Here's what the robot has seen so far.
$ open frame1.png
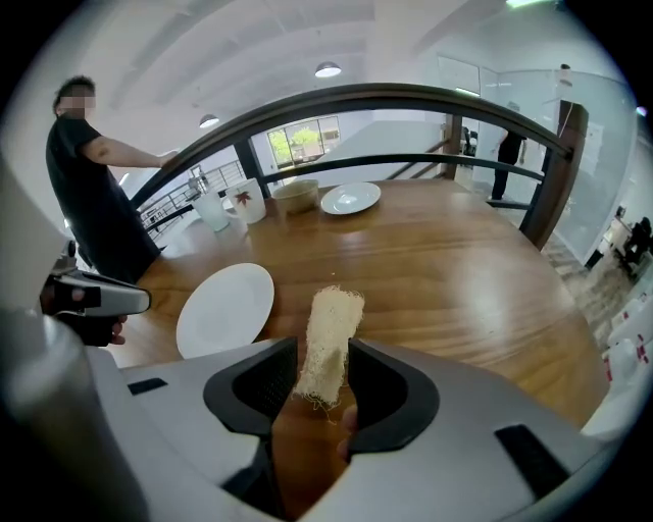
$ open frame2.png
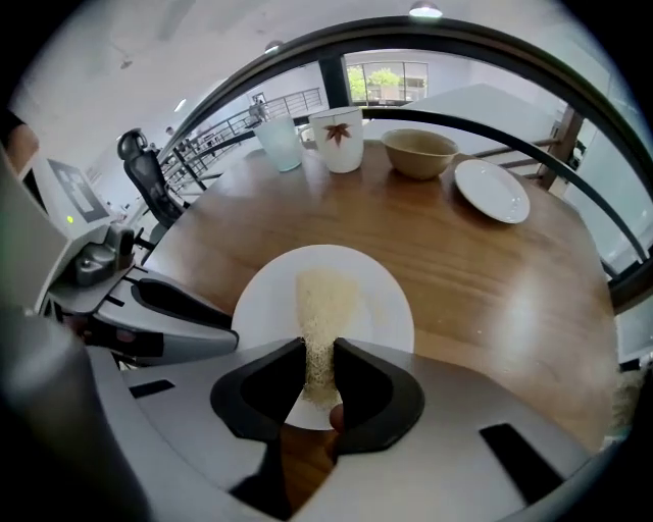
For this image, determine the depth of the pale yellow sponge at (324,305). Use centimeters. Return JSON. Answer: {"answer_cm": 10.4}
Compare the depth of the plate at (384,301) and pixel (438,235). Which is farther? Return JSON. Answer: {"answer": "pixel (438,235)"}
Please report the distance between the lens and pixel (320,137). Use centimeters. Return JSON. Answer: {"answer_cm": 18.6}
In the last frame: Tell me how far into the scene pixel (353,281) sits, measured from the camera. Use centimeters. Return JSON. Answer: {"answer_cm": 12.6}
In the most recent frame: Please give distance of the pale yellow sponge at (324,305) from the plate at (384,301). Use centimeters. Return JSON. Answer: {"answer_cm": 4.7}
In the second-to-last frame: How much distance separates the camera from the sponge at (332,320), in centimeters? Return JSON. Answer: {"answer_cm": 12.0}
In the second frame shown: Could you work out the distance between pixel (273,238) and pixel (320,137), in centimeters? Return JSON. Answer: {"answer_cm": 16.1}
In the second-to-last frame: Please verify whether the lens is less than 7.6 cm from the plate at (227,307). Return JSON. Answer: {"answer": false}
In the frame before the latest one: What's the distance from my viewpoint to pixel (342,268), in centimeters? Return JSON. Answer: {"answer_cm": 19.8}
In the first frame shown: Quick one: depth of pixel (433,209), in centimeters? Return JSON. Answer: {"answer_cm": 25.8}
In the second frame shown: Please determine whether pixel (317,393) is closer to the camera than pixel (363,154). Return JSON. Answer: {"answer": true}
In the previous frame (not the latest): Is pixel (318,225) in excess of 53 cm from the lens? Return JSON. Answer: {"answer": false}
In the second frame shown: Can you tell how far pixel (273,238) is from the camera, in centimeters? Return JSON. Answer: {"answer_cm": 19.2}
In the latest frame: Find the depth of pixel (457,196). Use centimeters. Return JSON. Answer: {"answer_cm": 16.2}
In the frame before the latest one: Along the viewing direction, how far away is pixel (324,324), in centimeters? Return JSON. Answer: {"answer_cm": 12.0}
